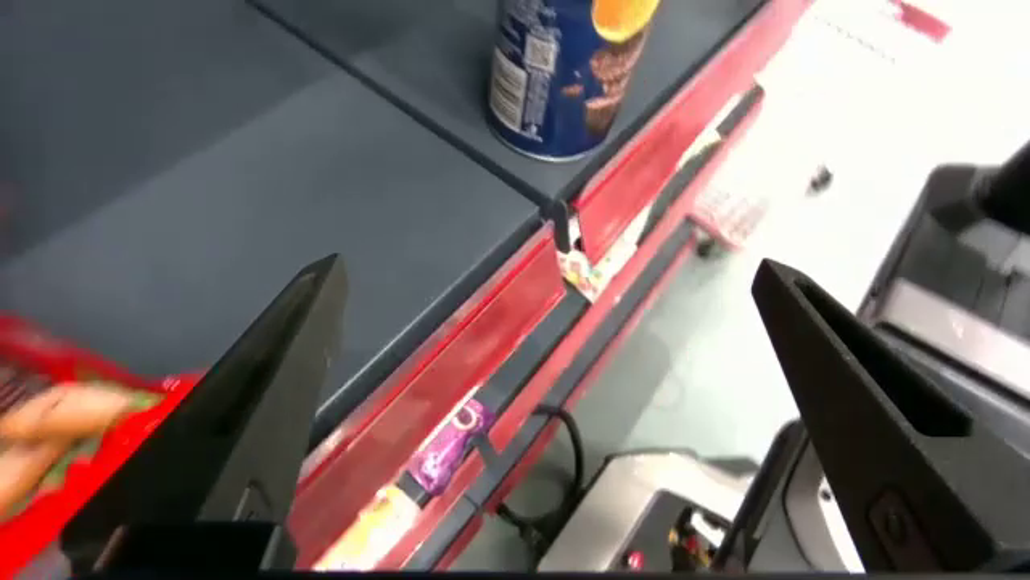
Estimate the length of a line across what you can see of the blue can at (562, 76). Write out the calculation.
Physical size ≈ 6.2 cm
Opposite edges: (493, 69), (628, 83)
Size in pixels = √((628 - 493)² + (83 - 69)²) = 136 px
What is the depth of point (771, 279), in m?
0.12
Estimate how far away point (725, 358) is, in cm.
131.6
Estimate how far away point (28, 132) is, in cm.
23.9
